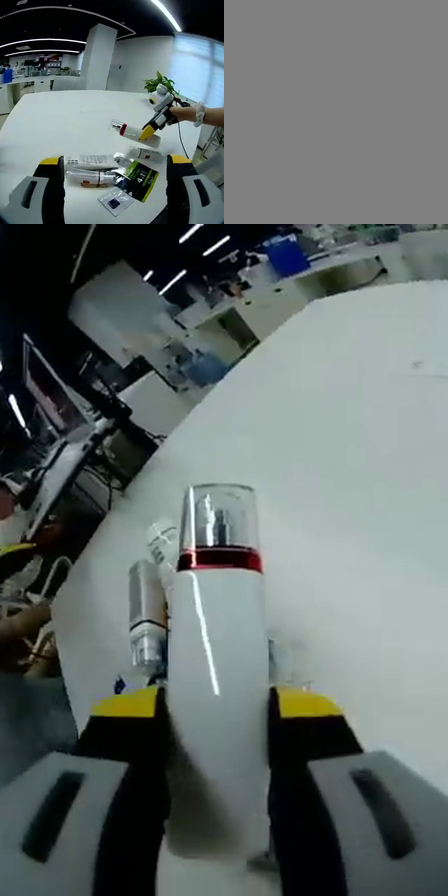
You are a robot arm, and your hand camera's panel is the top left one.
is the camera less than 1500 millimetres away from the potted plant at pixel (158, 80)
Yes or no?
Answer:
yes
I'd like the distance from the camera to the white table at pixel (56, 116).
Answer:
453 millimetres
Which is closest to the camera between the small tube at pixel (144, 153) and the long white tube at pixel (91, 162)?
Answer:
the long white tube
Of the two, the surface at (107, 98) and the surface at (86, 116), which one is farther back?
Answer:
the surface at (107, 98)
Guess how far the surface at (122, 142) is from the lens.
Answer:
373 millimetres
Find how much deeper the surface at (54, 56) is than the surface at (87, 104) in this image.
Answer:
3549 millimetres
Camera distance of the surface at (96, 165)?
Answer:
231 millimetres
